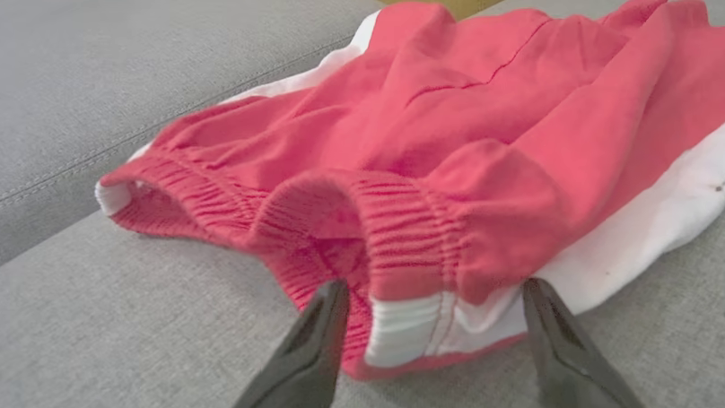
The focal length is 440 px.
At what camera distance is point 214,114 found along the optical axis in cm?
22.8

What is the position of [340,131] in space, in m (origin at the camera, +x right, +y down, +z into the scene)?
(-0.009, -0.032, 0.206)

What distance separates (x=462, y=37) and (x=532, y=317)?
20.7 centimetres

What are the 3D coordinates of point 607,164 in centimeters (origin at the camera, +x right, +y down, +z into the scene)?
(7.2, -1.2, 12.2)

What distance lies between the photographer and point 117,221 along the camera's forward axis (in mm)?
209

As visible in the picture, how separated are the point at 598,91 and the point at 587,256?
6.3 cm

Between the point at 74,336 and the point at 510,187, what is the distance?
160 mm

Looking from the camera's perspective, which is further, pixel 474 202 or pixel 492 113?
pixel 492 113

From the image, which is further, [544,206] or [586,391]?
[544,206]

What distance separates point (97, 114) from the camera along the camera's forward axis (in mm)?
434

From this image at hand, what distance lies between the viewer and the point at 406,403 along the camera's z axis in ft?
0.362

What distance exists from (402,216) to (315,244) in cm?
5.9

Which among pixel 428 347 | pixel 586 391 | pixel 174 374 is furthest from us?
pixel 174 374

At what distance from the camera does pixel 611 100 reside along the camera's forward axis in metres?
0.143

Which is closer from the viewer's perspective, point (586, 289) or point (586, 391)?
point (586, 391)

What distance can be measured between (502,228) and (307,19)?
51.0cm

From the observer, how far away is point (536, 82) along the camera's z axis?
0.635ft

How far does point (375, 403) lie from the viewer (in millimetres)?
113

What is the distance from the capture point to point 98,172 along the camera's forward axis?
0.410 meters

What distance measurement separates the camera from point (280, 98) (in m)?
0.242

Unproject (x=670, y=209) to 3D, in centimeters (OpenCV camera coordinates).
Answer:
(10.1, 0.1, 13.2)

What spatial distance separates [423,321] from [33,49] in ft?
2.168

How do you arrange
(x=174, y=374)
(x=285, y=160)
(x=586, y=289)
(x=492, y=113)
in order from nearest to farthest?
(x=586, y=289) < (x=174, y=374) < (x=492, y=113) < (x=285, y=160)
